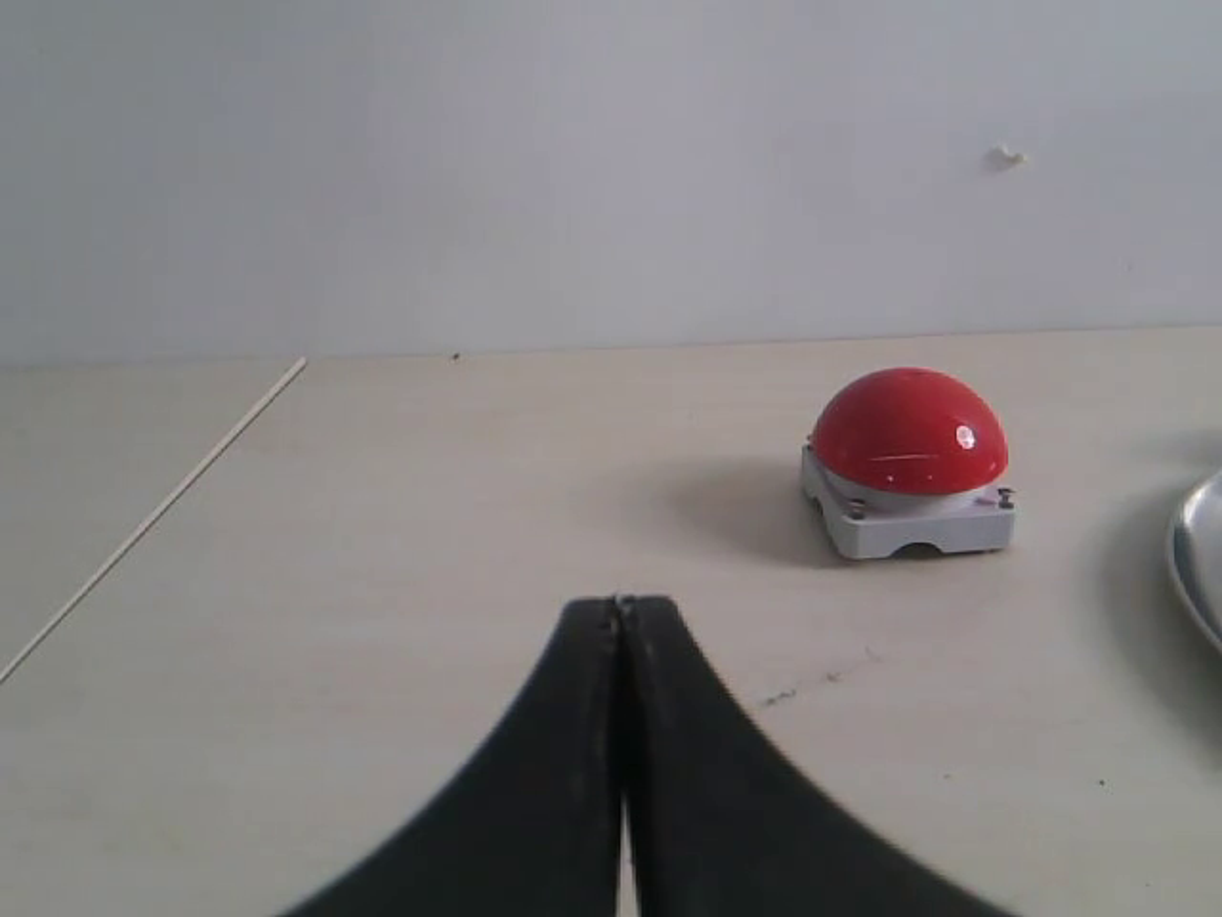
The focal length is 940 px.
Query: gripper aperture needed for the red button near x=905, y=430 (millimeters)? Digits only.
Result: 87
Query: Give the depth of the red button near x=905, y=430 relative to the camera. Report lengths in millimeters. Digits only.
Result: 443
